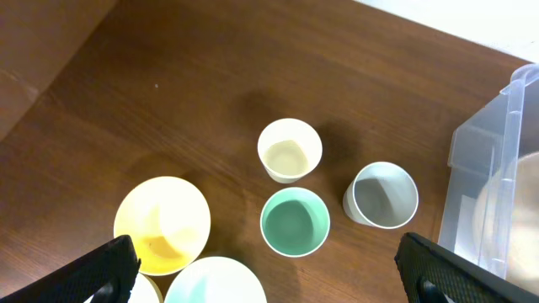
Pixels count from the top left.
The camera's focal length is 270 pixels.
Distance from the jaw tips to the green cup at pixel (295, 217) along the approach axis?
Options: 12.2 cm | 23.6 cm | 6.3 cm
23.6 cm
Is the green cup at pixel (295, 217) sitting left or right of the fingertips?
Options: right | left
right
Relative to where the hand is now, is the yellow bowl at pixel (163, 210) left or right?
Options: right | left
left
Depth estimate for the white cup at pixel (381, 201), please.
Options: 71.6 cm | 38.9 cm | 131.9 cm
38.9 cm
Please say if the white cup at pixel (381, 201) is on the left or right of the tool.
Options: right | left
right
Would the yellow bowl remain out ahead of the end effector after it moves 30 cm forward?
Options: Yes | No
No
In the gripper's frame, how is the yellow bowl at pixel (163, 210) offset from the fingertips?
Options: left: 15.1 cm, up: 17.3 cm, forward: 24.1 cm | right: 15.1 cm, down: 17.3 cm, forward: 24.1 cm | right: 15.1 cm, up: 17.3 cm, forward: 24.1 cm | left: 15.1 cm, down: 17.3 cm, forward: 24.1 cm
left: 15.1 cm, down: 17.3 cm, forward: 24.1 cm
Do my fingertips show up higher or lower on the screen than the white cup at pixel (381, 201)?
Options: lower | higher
lower
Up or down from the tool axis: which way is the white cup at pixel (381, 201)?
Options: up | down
down
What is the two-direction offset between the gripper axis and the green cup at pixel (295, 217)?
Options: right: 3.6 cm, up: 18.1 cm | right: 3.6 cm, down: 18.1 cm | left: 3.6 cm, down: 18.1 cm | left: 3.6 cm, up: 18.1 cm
right: 3.6 cm, down: 18.1 cm
